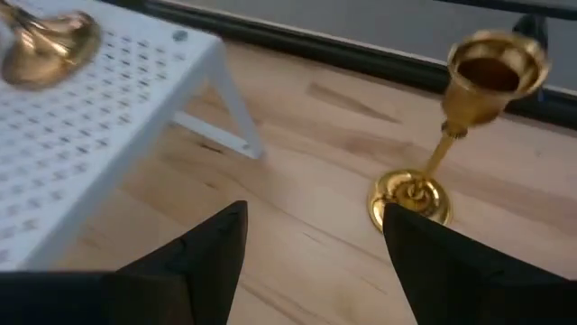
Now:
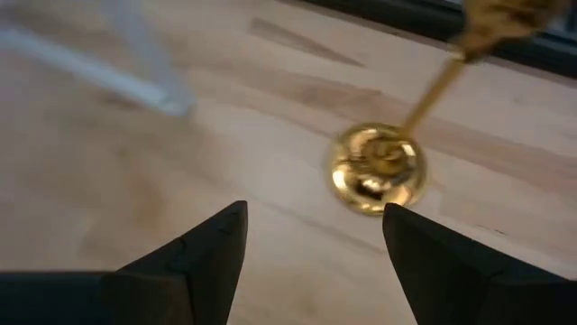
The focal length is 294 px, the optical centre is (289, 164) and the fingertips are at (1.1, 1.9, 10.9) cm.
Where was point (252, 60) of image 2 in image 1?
[309, 116]
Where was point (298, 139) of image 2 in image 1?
[345, 180]
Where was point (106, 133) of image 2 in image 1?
[202, 170]
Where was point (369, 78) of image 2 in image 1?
[402, 132]
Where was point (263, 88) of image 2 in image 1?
[318, 139]
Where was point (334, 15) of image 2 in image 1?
[376, 81]
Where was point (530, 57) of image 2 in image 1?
[549, 116]
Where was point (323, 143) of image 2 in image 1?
[364, 184]
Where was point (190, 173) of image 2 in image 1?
[261, 203]
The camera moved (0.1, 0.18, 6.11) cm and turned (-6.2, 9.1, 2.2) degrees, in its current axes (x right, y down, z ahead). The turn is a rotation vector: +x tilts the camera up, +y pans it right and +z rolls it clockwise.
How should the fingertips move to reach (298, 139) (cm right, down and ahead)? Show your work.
Match in image 1: (345, 180)
Lens distortion: small
Corrected for the turn = (345, 180) rotated by (6.2, -9.1, -2.2) degrees = (298, 147)
Disparity in y = 147 − 139 = 8 px, too small to triangulate
Depth ≈ 20.6 cm
Right of the camera = (x − centre x) × depth ÷ focal length = (298 − 289) × 20.6 ÷ 294 = 0.6 cm
Down from the camera = (y − centre y) × depth ÷ focal length = (139 − 164) × 20.6 ÷ 294 = -1.8 cm
From the fingertips = (right, down, depth) − fingertips = (0.6, -1.8, 20.6) − (1.1, 1.9, 10.9) = (-0.5, -3.7, 9.7) cm
Between the fingers? no
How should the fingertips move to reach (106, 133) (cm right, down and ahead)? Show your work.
Match in image 1: (202, 170)
Lens distortion: small
Corrected for the turn = (202, 170) rotated by (6.2, -9.1, -2.2) degrees = (148, 142)
Disparity in x = 148 − 106 = 42 px
Pixels from centre = 148 − 289 = -141 px
Depth = (focal length × move right − pixels from centre × move ahead) ÷ disparity = (294 × 0.1 − (-141) × 6.11) ÷ 42 = (29.4 − (-861.51)) ÷ 42 = 890.91 ÷ 42 = 21.2 cm
Right of the camera = (x − centre x) × depth ÷ focal length = (106 − 289) × 21.2 ÷ 294 = -13.2 cm
Down from the camera = (y − centre y) × depth ÷ focal length = (133 − 164) × 21.2 ÷ 294 = -2.2 cm
From the fingertips = (right, down, depth) − fingertips = (-13.2, -2.2, 21.2) − (1.1, 1.9, 10.9) = (-14.3, -4.1, 10.3) cm
Between the fingers? no
